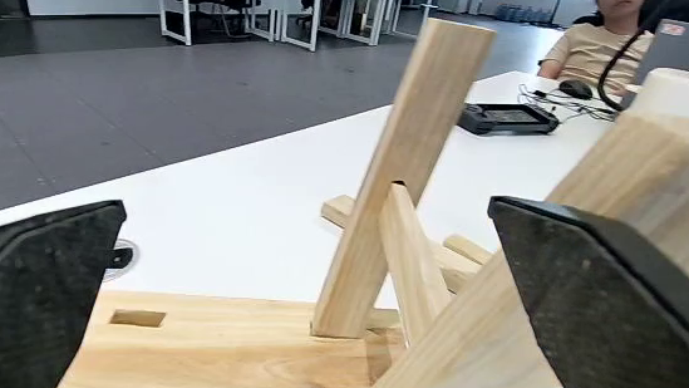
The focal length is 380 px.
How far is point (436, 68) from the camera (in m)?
0.197
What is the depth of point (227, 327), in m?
0.269
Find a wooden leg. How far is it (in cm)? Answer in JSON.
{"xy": [449, 54], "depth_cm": 19.4}
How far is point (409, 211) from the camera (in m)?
0.207
